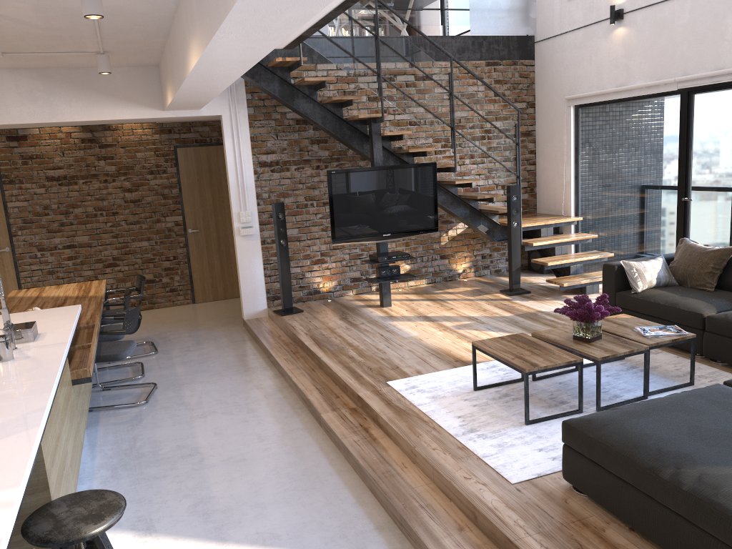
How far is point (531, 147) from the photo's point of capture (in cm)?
815

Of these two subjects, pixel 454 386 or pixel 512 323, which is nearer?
pixel 454 386

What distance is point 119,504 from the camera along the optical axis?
2368mm

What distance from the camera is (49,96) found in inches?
242

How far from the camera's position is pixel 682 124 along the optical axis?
6.06 m

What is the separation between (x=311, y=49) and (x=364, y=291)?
9.22ft

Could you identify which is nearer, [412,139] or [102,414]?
[102,414]

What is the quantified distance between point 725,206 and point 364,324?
351 cm

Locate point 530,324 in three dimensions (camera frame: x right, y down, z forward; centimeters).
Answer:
(152, 37, 588)

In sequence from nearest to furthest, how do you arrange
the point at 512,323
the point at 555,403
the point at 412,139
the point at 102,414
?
the point at 555,403 → the point at 102,414 → the point at 512,323 → the point at 412,139

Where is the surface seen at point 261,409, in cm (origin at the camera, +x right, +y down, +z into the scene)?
(-80, 95, 483)

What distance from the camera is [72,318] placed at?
13.9 feet

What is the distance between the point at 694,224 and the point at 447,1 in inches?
150

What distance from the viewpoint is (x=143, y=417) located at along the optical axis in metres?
4.83

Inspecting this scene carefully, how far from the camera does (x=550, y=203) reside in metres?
8.05

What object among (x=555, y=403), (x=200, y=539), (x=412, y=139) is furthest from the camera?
(x=412, y=139)

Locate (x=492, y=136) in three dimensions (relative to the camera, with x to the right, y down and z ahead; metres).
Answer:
(1.36, -1.59, 6.84)

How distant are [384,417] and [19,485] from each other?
2391 mm

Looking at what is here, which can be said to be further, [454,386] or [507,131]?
[507,131]

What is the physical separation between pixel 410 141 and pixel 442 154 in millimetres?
459

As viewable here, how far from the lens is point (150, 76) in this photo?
6.44 m

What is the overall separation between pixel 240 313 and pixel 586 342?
193 inches

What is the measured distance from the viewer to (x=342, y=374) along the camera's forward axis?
192 inches
